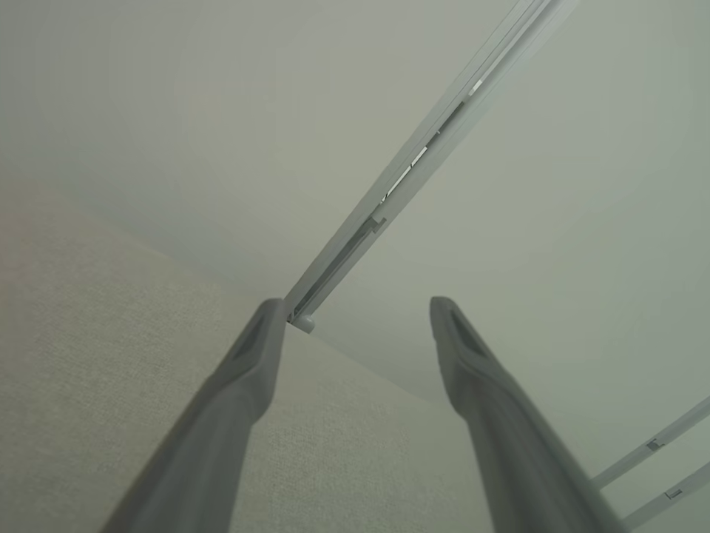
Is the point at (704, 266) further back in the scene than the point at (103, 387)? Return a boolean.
True
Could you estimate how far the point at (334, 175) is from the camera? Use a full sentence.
The range from the camera to the point at (334, 175) is 65.2 cm.
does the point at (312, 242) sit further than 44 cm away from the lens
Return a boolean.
True
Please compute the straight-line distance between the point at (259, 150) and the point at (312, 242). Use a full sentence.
The direct distance between the point at (259, 150) and the point at (312, 242) works out to 18.6 cm.
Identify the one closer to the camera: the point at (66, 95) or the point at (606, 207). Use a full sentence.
Comparing how far the point at (66, 95) and the point at (606, 207) are from the camera, the nearer is the point at (66, 95).
